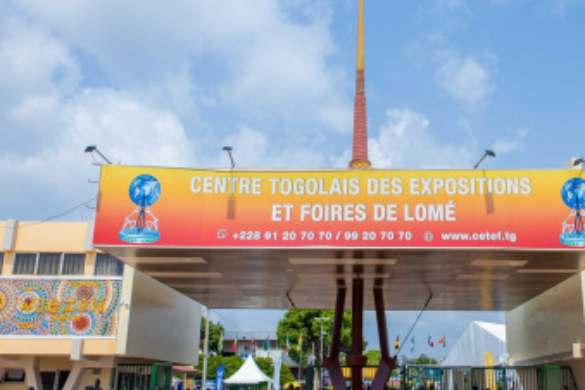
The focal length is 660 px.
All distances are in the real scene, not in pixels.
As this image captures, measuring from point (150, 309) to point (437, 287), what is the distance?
34.5 ft

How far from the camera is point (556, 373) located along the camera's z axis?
71.5 ft

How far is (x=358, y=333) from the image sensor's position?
1979 centimetres

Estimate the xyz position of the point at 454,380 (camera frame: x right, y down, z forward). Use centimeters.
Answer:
(600, 687, 2399)

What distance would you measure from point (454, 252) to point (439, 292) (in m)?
8.13

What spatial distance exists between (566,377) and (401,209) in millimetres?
11669

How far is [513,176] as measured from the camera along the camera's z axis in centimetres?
1567

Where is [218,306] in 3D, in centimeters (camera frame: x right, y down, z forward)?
(-314, 481, 2921)

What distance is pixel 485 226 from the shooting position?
50.6ft

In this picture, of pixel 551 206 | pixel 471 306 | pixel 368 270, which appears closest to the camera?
pixel 551 206

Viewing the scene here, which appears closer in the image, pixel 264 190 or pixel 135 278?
pixel 264 190

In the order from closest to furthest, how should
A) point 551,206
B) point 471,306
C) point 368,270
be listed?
point 551,206, point 368,270, point 471,306

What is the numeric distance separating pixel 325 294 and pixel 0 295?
11.2 metres

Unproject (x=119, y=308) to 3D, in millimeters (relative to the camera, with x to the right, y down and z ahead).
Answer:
(-5640, 3745, 22750)

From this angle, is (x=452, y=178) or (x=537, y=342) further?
(x=537, y=342)

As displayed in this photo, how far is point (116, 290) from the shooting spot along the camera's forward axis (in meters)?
22.9

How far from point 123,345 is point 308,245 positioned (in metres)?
9.27

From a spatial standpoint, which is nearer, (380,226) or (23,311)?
(380,226)

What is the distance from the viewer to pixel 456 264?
17.7 meters

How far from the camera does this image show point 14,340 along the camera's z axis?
22579mm

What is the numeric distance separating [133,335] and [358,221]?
10808 millimetres

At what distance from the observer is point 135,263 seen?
62.1 ft

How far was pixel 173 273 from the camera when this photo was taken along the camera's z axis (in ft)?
67.7
